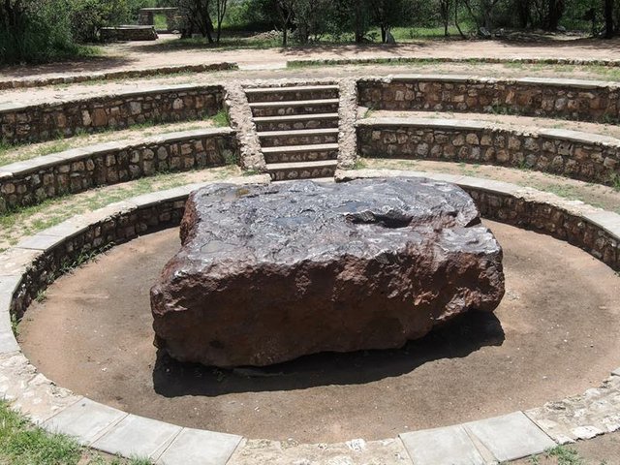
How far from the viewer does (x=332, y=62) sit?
15.8 metres

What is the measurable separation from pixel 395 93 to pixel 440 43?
31.1 feet

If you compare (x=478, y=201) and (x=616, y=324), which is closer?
(x=616, y=324)

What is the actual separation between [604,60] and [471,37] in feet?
31.2

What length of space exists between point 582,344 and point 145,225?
5892 mm

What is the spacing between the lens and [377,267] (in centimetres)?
574

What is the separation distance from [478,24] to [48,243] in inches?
793

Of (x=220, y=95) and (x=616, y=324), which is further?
(x=220, y=95)

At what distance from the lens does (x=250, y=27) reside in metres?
29.9

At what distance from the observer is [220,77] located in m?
14.3

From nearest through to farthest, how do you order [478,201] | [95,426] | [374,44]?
[95,426], [478,201], [374,44]

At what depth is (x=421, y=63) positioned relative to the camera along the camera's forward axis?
1543cm

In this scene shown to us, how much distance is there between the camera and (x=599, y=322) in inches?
261

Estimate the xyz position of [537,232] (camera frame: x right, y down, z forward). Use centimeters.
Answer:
(310, 1, 899)

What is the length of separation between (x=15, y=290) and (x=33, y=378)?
1.81 meters

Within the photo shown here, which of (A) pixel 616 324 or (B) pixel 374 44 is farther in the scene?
(B) pixel 374 44

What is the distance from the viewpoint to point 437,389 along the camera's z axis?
5.55 metres

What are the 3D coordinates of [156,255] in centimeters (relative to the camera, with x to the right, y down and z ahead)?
(-199, 30, 854)

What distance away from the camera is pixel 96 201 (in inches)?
379

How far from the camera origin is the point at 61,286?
302 inches

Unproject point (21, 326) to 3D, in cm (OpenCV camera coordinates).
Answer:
(-292, 96, 668)

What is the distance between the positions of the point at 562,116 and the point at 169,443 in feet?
31.5

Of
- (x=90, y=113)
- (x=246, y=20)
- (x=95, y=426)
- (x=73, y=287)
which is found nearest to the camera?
(x=95, y=426)
